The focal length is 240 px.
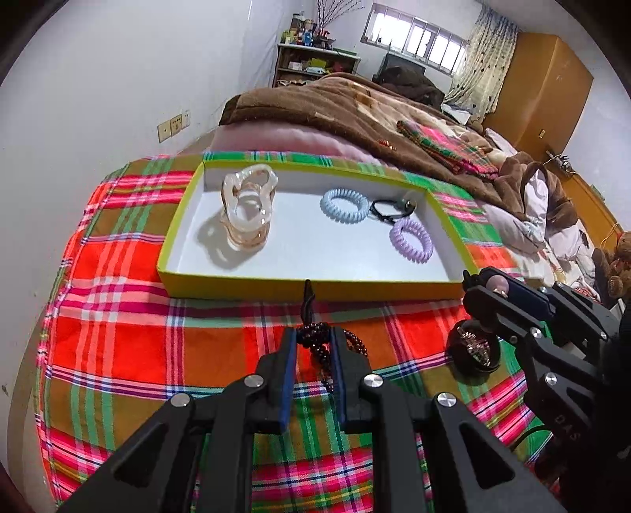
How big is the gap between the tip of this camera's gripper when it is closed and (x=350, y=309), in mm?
66

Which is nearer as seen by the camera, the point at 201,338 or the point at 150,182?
the point at 201,338

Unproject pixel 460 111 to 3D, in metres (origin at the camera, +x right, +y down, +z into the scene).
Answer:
(1.489, -1.604, 1.684)

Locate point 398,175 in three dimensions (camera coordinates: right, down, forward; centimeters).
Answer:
(13.8, -15.3, 34.7)

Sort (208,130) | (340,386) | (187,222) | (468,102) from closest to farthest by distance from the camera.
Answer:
(340,386) < (187,222) < (208,130) < (468,102)

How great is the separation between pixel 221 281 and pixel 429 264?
0.669ft

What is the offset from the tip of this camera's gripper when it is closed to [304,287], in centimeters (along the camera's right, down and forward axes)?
(-0.4, -2.5, 2.2)

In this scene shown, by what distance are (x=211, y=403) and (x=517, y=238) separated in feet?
2.50

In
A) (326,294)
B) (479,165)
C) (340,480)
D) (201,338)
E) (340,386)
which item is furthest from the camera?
(479,165)

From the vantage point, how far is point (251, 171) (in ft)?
0.71

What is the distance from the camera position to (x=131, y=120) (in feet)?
1.99

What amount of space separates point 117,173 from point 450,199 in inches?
20.35

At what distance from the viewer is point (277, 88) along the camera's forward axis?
466 mm

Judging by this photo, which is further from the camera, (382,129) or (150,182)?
(382,129)

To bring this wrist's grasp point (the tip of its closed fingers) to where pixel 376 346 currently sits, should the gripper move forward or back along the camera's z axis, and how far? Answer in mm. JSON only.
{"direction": "forward", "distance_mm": 42}

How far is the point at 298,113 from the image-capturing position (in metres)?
0.41

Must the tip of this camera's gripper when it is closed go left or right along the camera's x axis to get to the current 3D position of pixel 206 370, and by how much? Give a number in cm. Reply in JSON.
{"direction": "left", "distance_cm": 6.8}

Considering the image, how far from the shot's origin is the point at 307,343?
12.2 cm

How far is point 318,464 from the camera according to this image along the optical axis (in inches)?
4.57

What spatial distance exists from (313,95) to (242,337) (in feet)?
1.91

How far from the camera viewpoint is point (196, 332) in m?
0.15

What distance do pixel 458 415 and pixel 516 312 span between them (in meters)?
0.07

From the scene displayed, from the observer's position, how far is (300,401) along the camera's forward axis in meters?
0.14

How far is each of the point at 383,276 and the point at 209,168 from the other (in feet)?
0.69

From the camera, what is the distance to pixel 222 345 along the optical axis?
150 mm

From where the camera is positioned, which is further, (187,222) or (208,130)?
(208,130)

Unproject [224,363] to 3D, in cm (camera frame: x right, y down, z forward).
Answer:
(-5.6, 6.0, 14.4)
